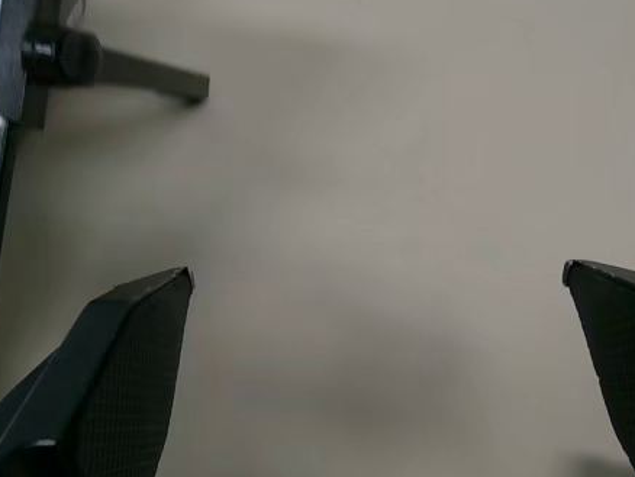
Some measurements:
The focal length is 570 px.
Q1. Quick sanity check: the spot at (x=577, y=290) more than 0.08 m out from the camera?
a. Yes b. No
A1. a

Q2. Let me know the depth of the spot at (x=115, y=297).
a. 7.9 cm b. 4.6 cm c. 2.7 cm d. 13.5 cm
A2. a

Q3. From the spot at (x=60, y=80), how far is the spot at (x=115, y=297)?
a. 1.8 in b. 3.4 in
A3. b

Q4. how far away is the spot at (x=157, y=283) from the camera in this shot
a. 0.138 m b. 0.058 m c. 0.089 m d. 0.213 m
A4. c

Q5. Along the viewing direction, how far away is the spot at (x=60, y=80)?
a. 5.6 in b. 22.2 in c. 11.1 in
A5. a

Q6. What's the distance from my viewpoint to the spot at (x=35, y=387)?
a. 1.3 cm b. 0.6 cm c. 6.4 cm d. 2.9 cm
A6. c

